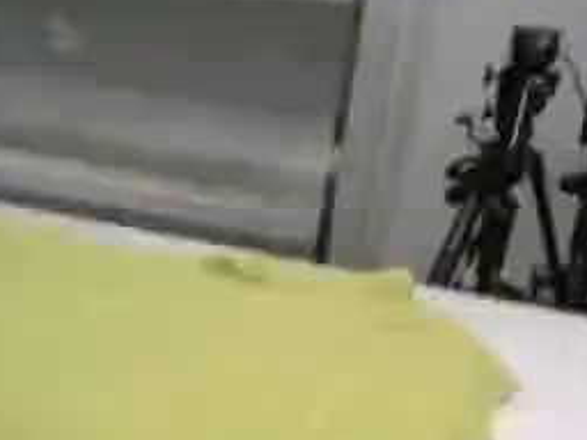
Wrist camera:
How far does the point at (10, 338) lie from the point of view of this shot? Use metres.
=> Around 0.394 metres.
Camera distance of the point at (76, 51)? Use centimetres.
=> I'd say 133.3 centimetres.
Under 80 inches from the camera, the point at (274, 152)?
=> Yes
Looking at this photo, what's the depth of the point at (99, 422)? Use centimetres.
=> Looks like 32.7 centimetres.
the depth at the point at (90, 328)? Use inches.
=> The camera is 16.2 inches from the point at (90, 328).
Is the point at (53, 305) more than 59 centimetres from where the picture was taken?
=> No
